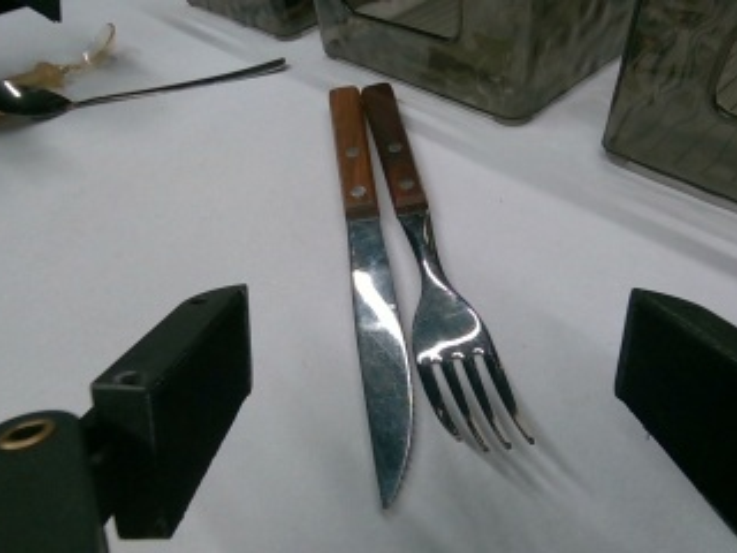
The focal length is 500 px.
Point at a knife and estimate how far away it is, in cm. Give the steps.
Pixel: (383, 351)
Edge pixels: (353, 299), (392, 294)
Apparent span = √((392 − 353)² + (299 − 294)²) = 39 px
True span ≈ 1.3 cm
Distance = focal length × true span ÷ apparent span = 500 × 1.3 ÷ 39 = 16.7 cm
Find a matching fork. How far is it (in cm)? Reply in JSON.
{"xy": [450, 335], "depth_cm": 15.5}
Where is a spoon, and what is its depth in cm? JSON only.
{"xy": [3, 97], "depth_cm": 29.0}
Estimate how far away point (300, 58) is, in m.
0.31
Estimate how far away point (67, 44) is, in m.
0.39
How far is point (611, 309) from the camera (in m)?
0.15
